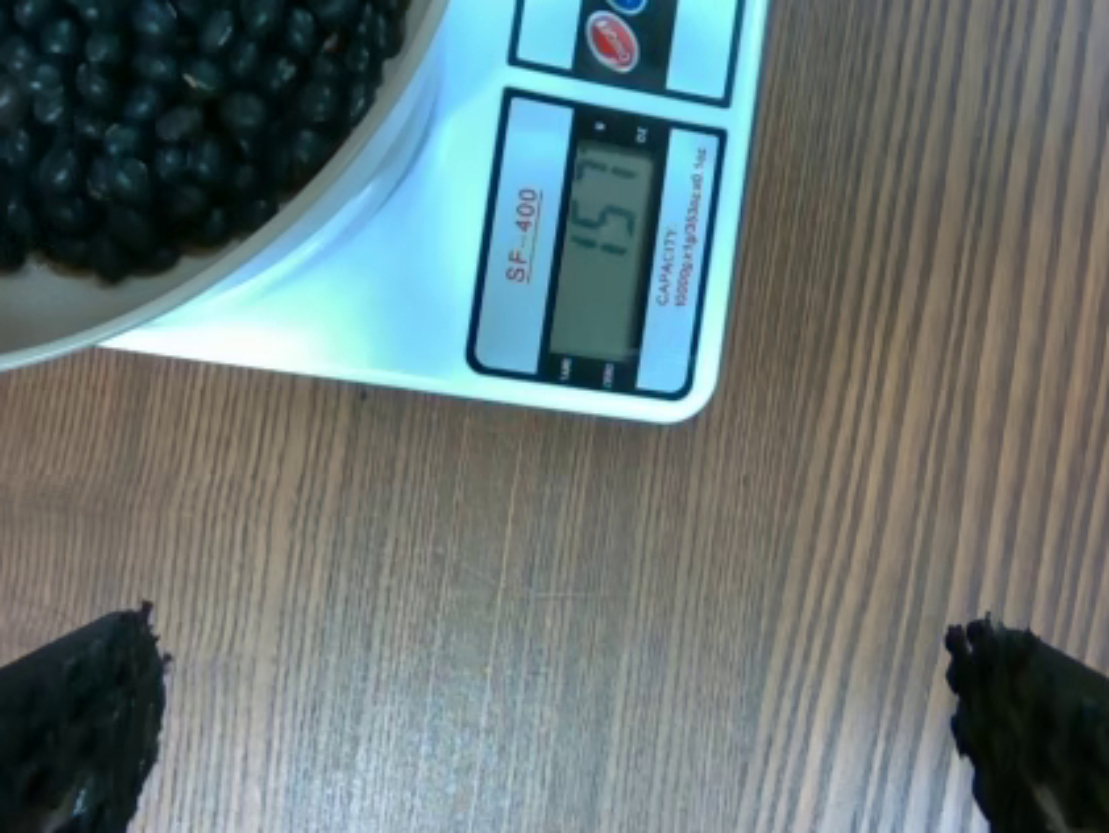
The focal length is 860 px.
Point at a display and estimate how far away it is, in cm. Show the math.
Position in the image: (596, 304)
Edge pixels: (593, 356), (612, 146)
Size in pixels = sqrt((612 - 593)**2 + (356 - 146)**2) = 211 px
True size ~ 5.0 cm
Distance = focal length * true size / size in pixels = 860 * 5.0 / 211 = 20.4 cm
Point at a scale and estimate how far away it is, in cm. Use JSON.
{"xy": [528, 283], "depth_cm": 20.2}
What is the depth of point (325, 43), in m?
0.173
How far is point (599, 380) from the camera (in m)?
0.205
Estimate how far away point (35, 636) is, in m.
0.216
